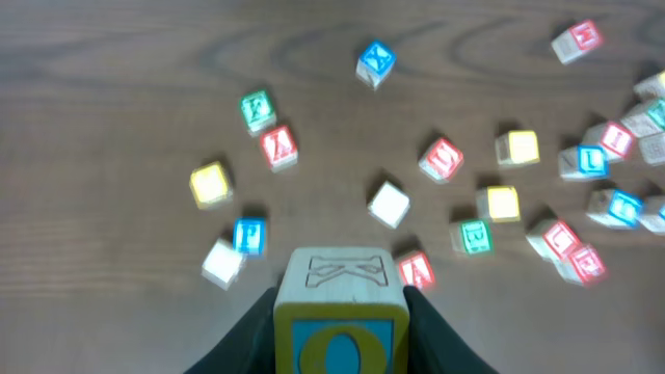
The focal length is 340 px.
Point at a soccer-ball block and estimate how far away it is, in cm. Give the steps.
Position in the image: (580, 39)
Endpoints: (569, 28), (584, 54)
Span in pixels = sqrt((584 - 569)^2 + (54 - 28)^2) = 30 px
Physical span ≈ 3.4 cm
Distance from the camera = focal length * physical span / span in pixels = 340 * 3.4 / 30 = 38.5 cm
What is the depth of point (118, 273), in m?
0.355
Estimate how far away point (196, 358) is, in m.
0.350
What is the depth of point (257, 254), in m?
0.364
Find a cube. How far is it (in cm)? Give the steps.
Position in the image: (389, 206)
Endpoints: (379, 220), (399, 191)
Span in pixels = sqrt((399 - 379)^2 + (220 - 191)^2) = 35 px
Physical span ≈ 3.7 cm
Distance from the camera = focal length * physical span / span in pixels = 340 * 3.7 / 35 = 35.9 cm
